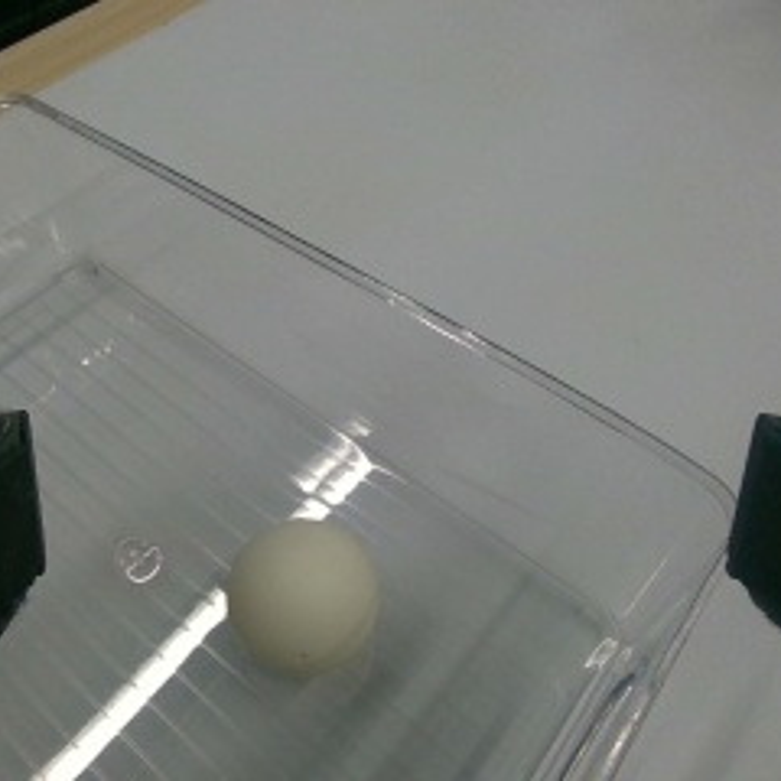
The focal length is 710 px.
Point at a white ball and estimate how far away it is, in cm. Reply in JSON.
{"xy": [301, 580], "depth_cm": 18.8}
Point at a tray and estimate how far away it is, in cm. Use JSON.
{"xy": [17, 274], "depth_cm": 31.3}
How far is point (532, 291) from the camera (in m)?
0.292
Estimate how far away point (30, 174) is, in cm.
35.5
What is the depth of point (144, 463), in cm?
25.1
